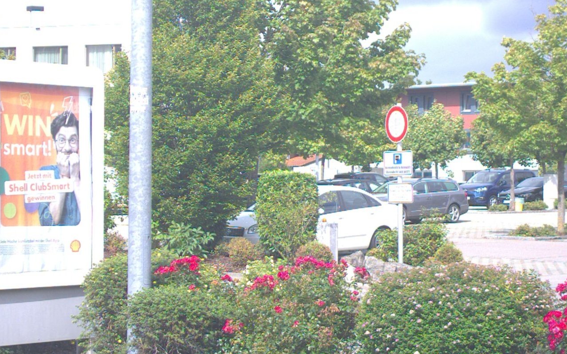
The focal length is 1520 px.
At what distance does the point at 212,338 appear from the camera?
38.2 ft

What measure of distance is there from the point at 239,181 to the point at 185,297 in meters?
15.1

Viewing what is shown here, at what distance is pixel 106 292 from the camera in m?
12.7

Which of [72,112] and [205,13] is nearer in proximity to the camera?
[72,112]

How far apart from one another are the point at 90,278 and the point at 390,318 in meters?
4.14

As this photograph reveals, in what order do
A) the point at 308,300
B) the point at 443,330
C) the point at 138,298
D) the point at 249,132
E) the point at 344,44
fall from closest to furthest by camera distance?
the point at 443,330 < the point at 308,300 < the point at 138,298 < the point at 249,132 < the point at 344,44

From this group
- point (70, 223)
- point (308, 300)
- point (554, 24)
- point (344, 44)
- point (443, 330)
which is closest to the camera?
point (443, 330)

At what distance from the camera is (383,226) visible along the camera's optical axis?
30200mm

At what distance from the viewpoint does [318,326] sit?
11036mm

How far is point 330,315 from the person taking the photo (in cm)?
1082

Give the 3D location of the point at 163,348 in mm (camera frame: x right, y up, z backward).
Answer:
(-928, -1315, -11706)

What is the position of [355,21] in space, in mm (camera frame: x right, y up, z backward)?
(1496, 3209, -31654)

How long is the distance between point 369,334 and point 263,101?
15946 millimetres

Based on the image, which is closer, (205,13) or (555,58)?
(205,13)

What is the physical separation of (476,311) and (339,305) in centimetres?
114

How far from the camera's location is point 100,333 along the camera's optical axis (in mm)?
13578

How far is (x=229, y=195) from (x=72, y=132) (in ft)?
43.2

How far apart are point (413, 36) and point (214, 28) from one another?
6899 millimetres

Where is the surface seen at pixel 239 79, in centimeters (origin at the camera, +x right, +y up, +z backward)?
(-77, 169, -2646)

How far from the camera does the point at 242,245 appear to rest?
2628 centimetres

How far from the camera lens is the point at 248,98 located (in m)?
26.9

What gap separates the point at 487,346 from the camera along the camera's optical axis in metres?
10.2
